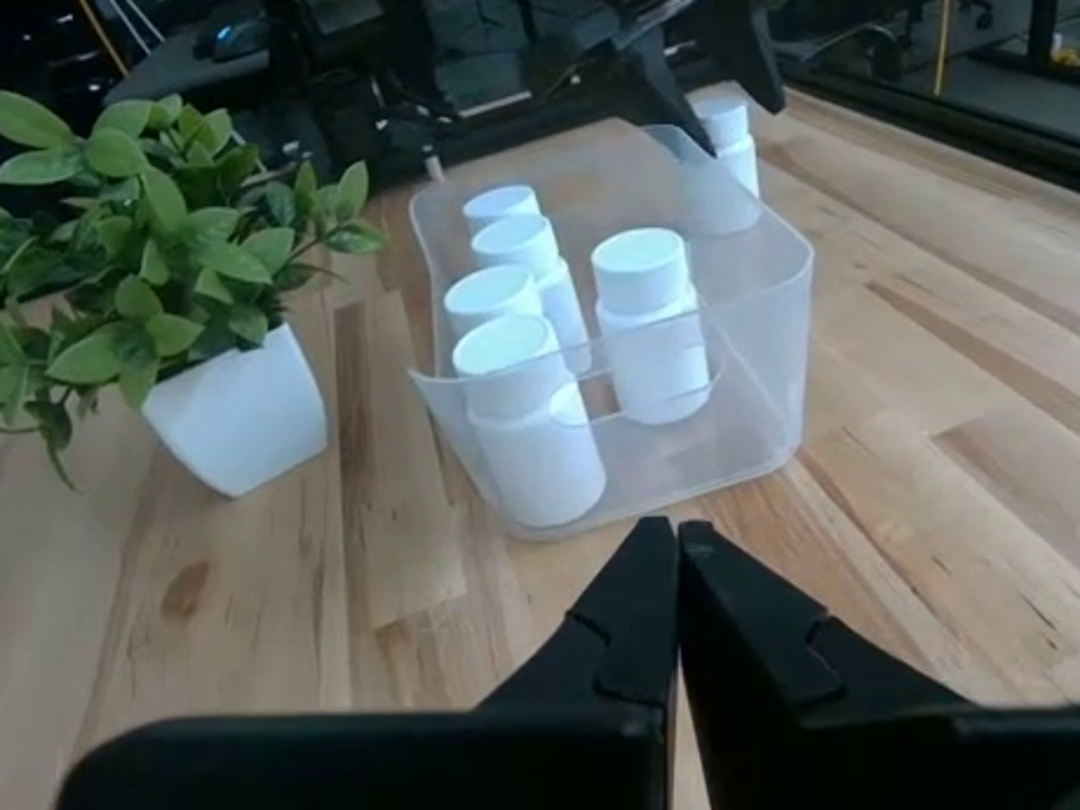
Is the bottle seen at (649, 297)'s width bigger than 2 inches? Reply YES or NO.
NO
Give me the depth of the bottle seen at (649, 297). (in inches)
11.2 inches
